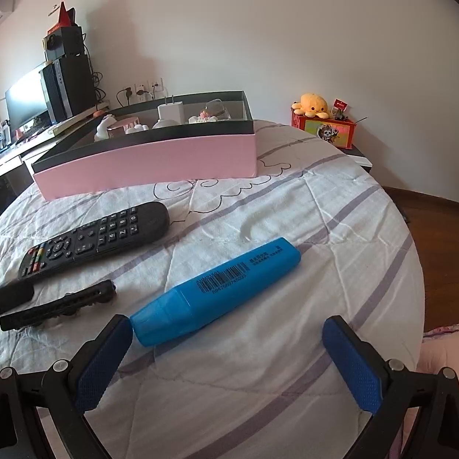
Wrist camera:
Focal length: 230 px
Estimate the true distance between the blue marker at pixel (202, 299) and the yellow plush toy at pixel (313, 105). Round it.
118 centimeters

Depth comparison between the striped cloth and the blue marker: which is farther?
The blue marker

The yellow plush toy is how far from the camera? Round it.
90 centimeters

